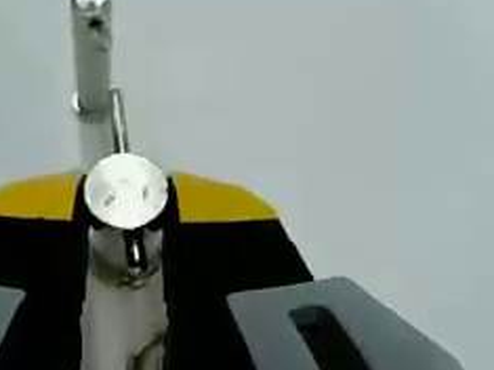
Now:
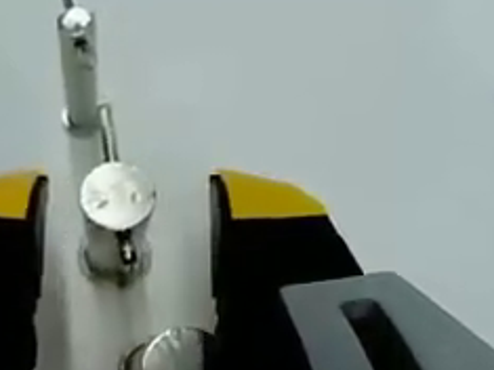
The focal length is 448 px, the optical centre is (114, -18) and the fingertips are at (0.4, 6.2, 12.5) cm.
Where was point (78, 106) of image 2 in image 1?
[90, 90]
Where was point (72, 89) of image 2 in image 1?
[83, 72]
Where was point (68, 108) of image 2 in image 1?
[78, 92]
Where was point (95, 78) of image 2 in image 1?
[109, 61]
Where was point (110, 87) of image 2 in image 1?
[122, 71]
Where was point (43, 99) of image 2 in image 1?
[51, 82]
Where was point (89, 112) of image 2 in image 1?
[100, 97]
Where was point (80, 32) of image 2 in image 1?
[95, 12]
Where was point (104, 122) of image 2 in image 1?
[115, 109]
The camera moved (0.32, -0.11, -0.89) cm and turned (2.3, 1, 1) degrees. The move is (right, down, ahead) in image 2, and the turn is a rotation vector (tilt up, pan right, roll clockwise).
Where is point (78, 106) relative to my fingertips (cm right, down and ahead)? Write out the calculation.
In image 1: (90, 90)
Lens distortion: small
Without the rotation = (90, 90) rotated by (-2.3, -1, -1) degrees = (84, 110)
Shift in x = 84 - 78 = 6 px, too small to triangulate
Estimated depth ~ 17.9 cm
Right of the camera ~ -1.5 cm
Down from the camera ~ 5.1 cm
From the fingertips = (right, down, depth) - fingertips = (-1.5, 5.1, 17.9) - (0.4, 6.2, 12.5) = (-1.9, -1.1, 5.4) cm
Between the fingers? no
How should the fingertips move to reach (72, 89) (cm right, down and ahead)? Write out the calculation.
In image 1: (83, 72)
Lens distortion: small
Without the rotation = (83, 72) rotated by (-2.3, -1, -1) degrees = (77, 92)
Shift in x = 77 - 72 = 5 px, too small to triangulate
Estimated depth ~ 17.2 cm
Right of the camera = (x - centre x) * depth / focal length = (72 - 114) * 17.2 / 448 = -1.6 cm
Down from the camera = (y - centre y) * depth / focal length = (89 - (-18)) * 17.2 / 448 = 4.1 cm
From the fingertips = (right, down, depth) - fingertips = (-1.6, 4.1, 17.2) - (0.4, 6.2, 12.5) = (-2.0, -2.1, 4.7) cm
Between the fingers? no
